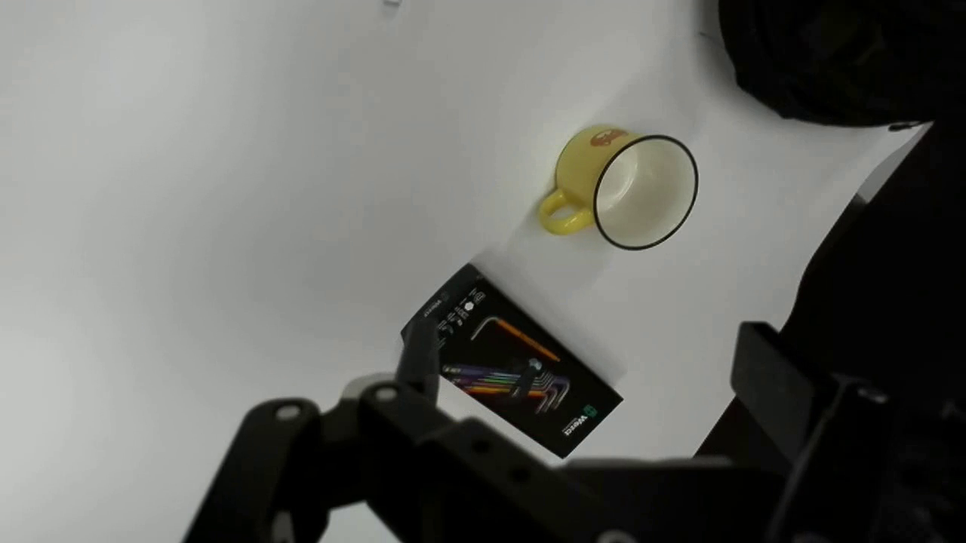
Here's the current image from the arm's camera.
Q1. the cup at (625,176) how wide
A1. 12.1 cm

